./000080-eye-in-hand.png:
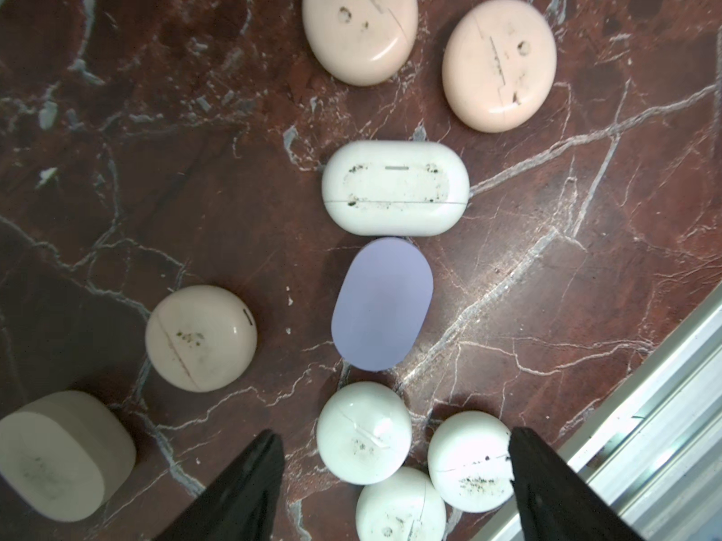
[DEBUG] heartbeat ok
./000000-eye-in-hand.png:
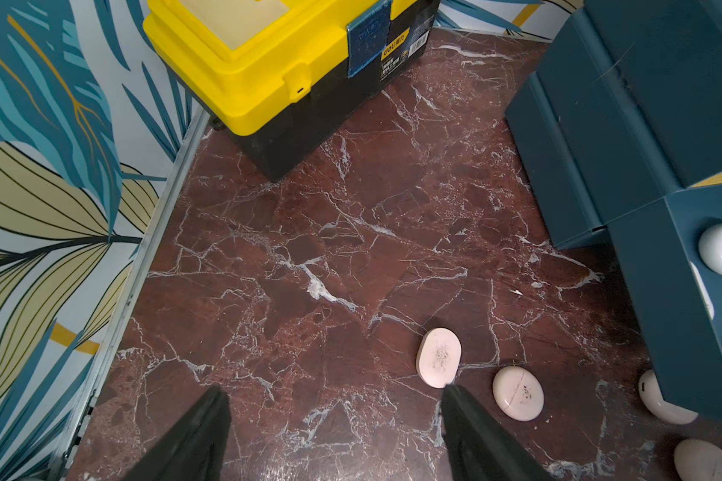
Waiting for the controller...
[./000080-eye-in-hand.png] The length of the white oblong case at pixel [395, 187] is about 0.066 meters.
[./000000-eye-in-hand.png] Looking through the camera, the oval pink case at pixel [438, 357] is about 0.311 meters away.
